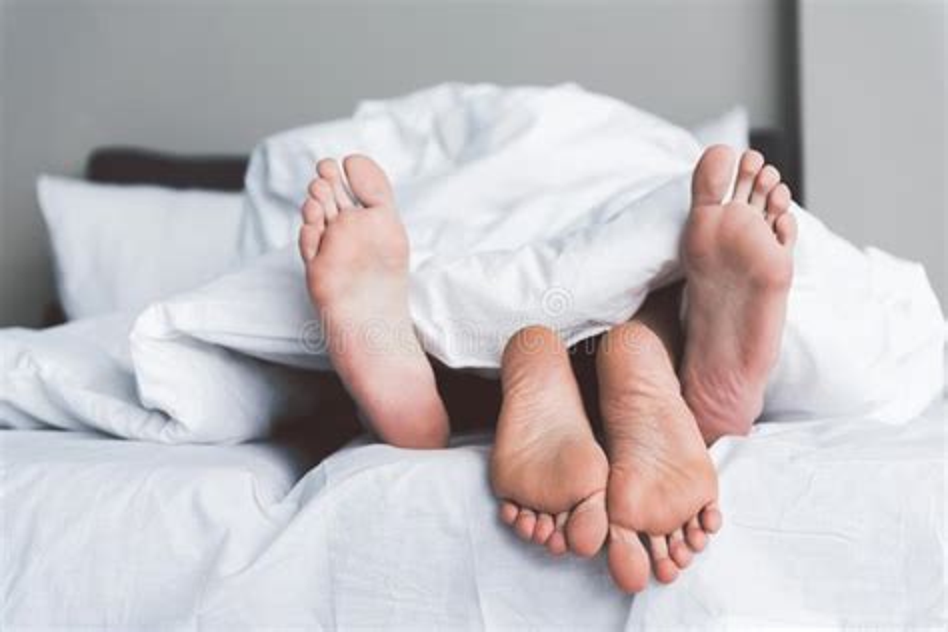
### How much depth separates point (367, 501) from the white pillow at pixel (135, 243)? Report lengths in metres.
Around 1.47 m deeper.

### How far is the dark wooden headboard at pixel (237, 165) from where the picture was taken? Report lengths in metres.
I'd estimate 3.87 m.

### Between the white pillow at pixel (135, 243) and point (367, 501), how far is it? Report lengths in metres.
I'd say 1.61 m.

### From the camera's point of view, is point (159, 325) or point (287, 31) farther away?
My answer is point (287, 31).

